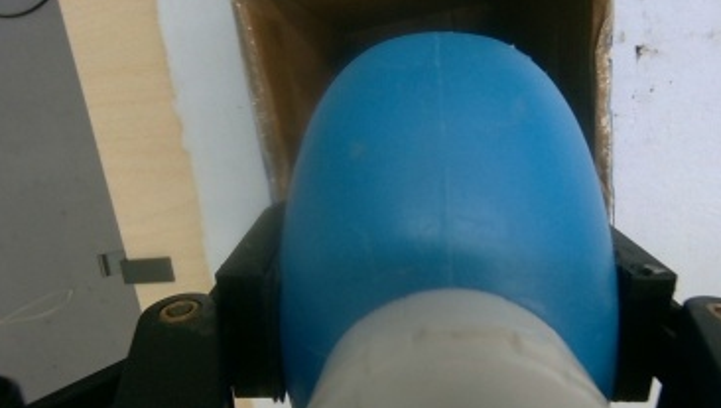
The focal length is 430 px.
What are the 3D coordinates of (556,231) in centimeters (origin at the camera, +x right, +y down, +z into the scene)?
(3.2, 0.5, 6.8)

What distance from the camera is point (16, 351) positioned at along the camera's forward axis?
1.22 metres

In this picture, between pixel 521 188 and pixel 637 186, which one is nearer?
pixel 521 188

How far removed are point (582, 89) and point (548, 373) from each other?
9.6 centimetres

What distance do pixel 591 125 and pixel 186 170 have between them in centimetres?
29.0

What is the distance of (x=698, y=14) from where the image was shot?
9.44 inches

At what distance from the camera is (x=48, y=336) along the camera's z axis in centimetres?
118.8

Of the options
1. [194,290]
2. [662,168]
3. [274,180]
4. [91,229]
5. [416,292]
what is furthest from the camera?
[91,229]

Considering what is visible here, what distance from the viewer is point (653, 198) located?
26.5cm

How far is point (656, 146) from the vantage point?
10.16 inches

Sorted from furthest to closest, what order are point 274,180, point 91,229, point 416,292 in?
1. point 91,229
2. point 274,180
3. point 416,292

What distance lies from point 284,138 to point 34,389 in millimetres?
1510

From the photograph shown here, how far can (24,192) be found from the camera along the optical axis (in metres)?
1.11

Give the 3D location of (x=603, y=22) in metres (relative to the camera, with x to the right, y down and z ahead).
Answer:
(0.063, -0.047, 0.106)

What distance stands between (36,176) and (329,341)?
1299 mm

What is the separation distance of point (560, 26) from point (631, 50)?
162 mm

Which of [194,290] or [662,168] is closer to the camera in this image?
[662,168]

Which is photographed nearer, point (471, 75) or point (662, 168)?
point (471, 75)

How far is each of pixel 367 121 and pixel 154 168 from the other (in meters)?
0.30

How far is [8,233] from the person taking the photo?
3.747 ft

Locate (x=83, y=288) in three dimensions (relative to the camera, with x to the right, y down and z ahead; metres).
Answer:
(-0.711, 0.219, 1.134)

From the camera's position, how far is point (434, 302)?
60 mm

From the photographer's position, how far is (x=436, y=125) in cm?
7.1
